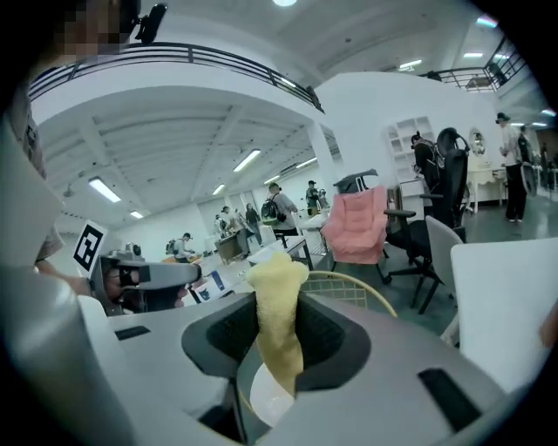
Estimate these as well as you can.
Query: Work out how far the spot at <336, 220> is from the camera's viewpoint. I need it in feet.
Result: 4.9
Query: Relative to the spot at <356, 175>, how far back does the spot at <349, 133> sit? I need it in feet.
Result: 2.3
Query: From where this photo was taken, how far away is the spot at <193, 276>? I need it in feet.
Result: 0.5
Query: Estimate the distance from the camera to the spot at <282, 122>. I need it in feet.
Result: 7.8
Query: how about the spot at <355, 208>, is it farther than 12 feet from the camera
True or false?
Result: false
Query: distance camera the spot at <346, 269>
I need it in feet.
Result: 4.9
